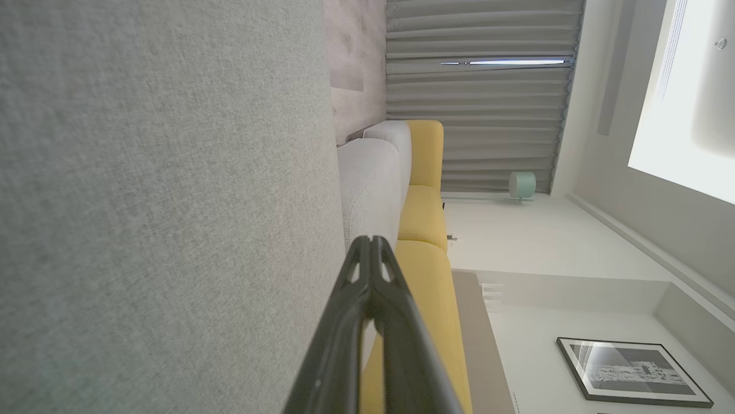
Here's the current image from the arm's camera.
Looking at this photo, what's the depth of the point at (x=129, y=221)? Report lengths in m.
Maybe 0.111 m.
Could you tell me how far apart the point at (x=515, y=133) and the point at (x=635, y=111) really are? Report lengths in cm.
Straight line: 108.8 cm.
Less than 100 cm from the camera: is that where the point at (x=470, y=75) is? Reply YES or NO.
NO.
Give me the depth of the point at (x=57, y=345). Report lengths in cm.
The point at (x=57, y=345) sits about 8.8 cm away.
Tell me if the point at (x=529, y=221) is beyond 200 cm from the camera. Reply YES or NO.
YES.
